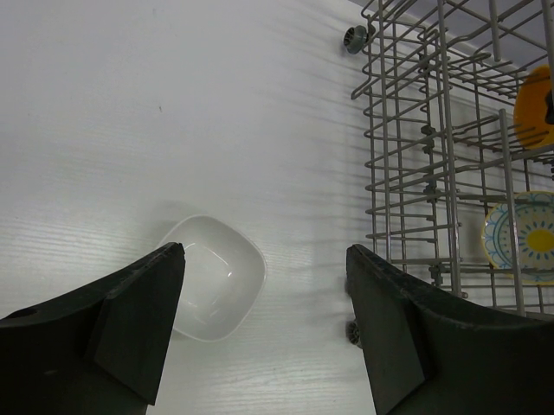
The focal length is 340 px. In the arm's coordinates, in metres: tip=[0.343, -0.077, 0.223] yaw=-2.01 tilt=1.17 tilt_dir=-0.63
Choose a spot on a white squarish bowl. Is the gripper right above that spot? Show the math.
White squarish bowl: pixel (212, 277)
Spot straight below the gripper: (187, 274)
Error right in the image ≈ 0.025 m
Error up in the image ≈ -0.003 m
Image right, in the arm's axes = (cos(yaw), sin(yaw)) = (cos(-2.01), sin(-2.01)) = (-0.425, -0.905)
Image up, in the arm's axes = (-sin(yaw), cos(yaw)) = (0.905, -0.425)
Move = error right × image right + error up × image up = 0.025 × (-0.425, -0.905) + (-0.003) × (0.905, -0.425) = (-0.013, -0.021) m
Target = tip + move = (0.343, -0.077) + (-0.013, -0.021) = (0.330, -0.098) m
Distance to move = √((-0.013)² + (-0.021)²) = 0.025 m
Lined up (within 0.02 m)? 0.025 ≥ 0.02, so no
